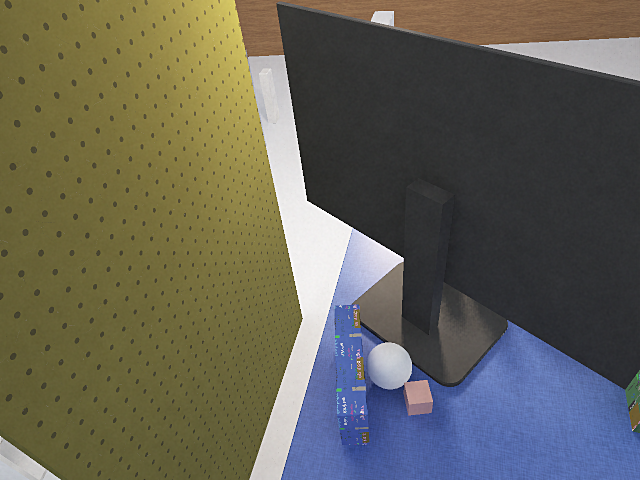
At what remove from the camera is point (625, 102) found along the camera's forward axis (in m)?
0.359

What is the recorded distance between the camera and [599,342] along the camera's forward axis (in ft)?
1.666

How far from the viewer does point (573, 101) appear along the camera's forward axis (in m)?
0.388

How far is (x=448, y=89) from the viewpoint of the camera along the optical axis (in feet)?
1.559

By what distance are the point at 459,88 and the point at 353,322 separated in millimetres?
351

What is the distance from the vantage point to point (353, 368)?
0.603m

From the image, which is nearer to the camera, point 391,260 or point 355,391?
point 355,391

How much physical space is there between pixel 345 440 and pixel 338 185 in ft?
1.247

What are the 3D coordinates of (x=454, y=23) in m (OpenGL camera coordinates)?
(0.976, 1.571, -3.255)

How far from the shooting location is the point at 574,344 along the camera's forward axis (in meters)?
0.537

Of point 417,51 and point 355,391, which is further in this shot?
point 355,391

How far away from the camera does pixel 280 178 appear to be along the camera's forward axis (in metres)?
2.352

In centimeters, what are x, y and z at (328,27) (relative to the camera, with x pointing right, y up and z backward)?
(1.1, 26.3, -55.6)

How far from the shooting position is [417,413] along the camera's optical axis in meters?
0.637

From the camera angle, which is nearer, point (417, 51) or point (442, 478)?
point (417, 51)

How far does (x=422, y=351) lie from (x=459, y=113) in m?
0.380

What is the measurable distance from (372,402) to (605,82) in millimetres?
496
